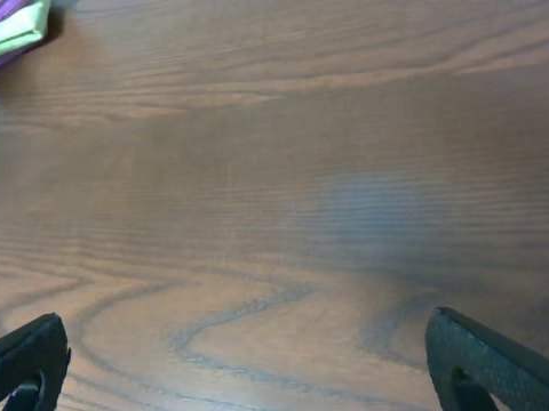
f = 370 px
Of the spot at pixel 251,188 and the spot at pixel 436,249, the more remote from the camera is the spot at pixel 251,188.
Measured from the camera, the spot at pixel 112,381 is 26 centimetres away.
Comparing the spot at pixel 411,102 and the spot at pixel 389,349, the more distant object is the spot at pixel 411,102.
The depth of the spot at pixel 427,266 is 25 centimetres.
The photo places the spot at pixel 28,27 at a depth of 47 centimetres.
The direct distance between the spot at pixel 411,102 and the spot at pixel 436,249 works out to 13 centimetres.
